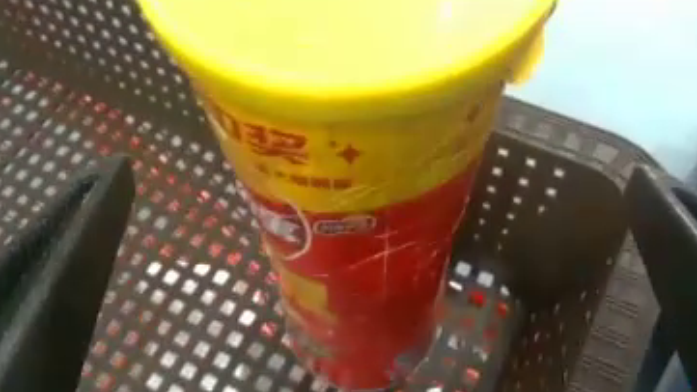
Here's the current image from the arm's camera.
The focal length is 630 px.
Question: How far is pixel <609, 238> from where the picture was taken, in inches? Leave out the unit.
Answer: 10

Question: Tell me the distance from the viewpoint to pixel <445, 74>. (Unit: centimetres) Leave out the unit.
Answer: 10

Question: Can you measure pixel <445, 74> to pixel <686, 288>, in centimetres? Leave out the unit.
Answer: 5

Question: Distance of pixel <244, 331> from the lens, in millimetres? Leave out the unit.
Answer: 299

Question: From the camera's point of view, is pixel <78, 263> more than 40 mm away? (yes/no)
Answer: Yes.

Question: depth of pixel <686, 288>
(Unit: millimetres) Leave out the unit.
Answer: 106

